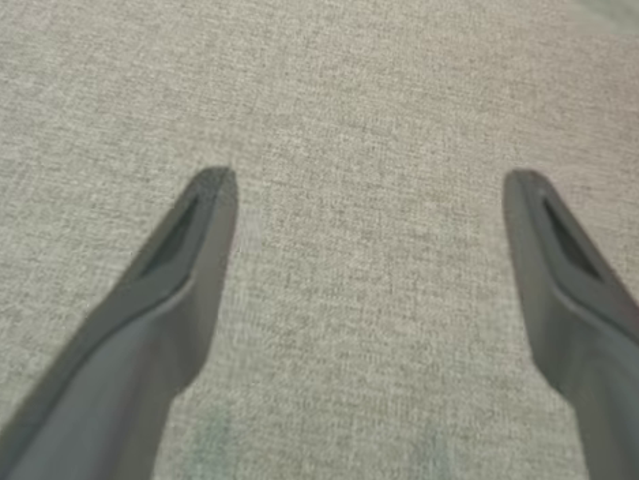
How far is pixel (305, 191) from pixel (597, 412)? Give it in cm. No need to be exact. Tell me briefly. The direct distance between pixel (305, 191) and pixel (597, 412) works out to 12 centimeters.
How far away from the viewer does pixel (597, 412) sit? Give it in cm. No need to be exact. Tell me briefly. Pixel (597, 412) is at a depth of 8 centimeters.
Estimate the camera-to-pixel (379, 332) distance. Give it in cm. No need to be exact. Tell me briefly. The camera is separated from pixel (379, 332) by 17 centimeters.
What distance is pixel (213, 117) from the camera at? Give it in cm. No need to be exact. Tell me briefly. The depth of pixel (213, 117) is 20 centimeters.
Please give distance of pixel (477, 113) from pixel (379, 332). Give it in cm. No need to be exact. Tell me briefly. Taking depth into account, pixel (477, 113) and pixel (379, 332) are 9 centimeters apart.
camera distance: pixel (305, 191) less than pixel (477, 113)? yes
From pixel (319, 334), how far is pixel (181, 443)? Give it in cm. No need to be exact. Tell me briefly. The real-world distance between pixel (319, 334) and pixel (181, 443) is approximately 4 centimeters.
